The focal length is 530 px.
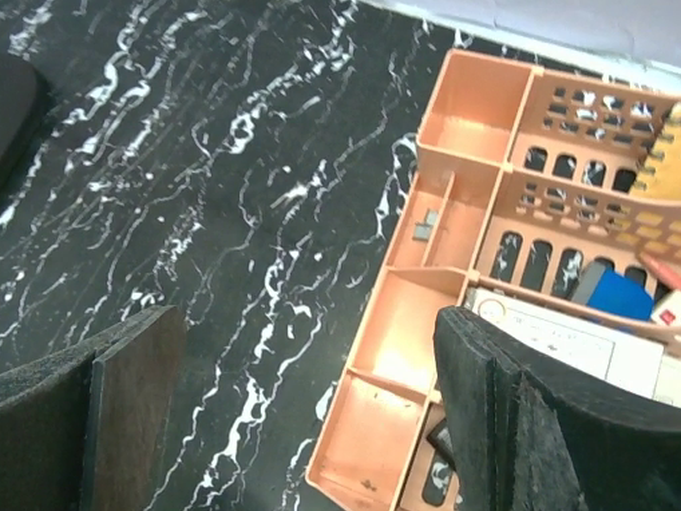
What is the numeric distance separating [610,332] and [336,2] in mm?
409

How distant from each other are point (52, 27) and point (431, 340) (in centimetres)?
54.1

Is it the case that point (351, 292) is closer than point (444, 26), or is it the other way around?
point (351, 292)

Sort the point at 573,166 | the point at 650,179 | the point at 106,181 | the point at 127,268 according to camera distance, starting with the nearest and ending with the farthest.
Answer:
1. the point at 650,179
2. the point at 573,166
3. the point at 127,268
4. the point at 106,181

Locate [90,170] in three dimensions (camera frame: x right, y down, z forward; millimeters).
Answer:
(-248, -84, 515)

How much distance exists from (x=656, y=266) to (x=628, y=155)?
9.6 centimetres

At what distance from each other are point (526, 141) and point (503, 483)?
0.399 m

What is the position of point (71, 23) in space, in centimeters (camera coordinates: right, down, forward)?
(-30.2, -26.0, 58.0)

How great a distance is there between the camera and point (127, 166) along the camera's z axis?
510mm

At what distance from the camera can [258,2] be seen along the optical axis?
549 millimetres

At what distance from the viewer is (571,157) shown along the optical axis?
1.449ft

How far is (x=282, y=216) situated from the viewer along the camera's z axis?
18.45 inches

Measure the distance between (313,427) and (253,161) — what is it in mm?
244

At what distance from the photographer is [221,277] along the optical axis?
1.506ft

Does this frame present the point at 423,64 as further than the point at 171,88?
No

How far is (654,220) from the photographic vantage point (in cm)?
35.1

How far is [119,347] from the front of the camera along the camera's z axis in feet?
0.353

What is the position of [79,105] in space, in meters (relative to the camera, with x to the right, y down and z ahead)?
(-0.273, -0.157, 0.542)

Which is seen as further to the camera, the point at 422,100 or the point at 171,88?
the point at 171,88

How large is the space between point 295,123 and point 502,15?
22.1 centimetres

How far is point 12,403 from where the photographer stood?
75mm

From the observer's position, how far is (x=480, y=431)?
11.2cm

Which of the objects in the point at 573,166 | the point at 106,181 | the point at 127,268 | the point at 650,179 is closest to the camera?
the point at 650,179
